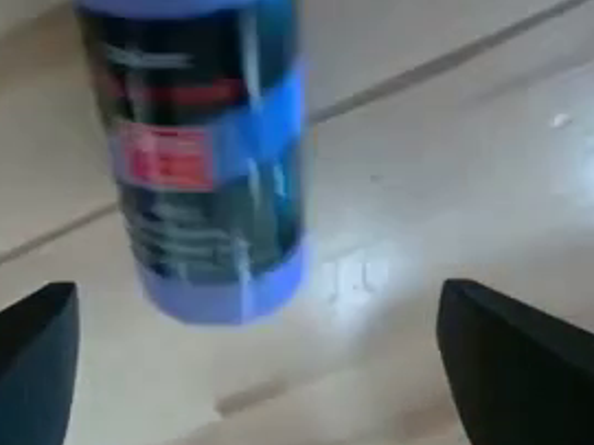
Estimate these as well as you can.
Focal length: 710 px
depth to the blue paint bottle at [180, 95]	100 millimeters
sensor-to-spot at [489, 180] distance	177 millimeters
the spot at [437, 415]-the spot at [183, 345] closer to camera	the spot at [183, 345]
closer to camera (the spot at [373, 354] vs the spot at [58, 325])	the spot at [58, 325]
camera depth of the spot at [516, 218]	188 millimeters
